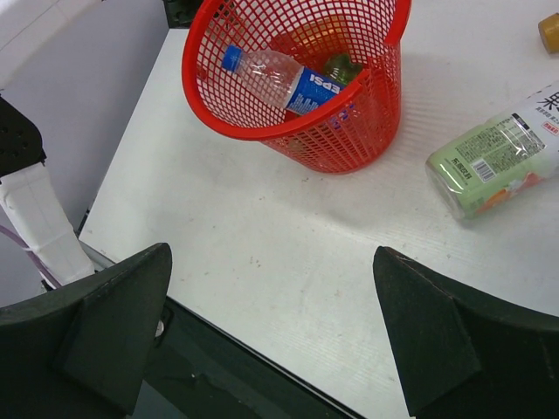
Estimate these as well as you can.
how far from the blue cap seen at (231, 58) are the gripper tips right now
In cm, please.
33.9cm
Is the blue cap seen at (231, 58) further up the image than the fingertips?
Yes
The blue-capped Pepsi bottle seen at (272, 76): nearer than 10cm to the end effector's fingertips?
No
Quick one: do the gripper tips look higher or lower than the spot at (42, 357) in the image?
Higher
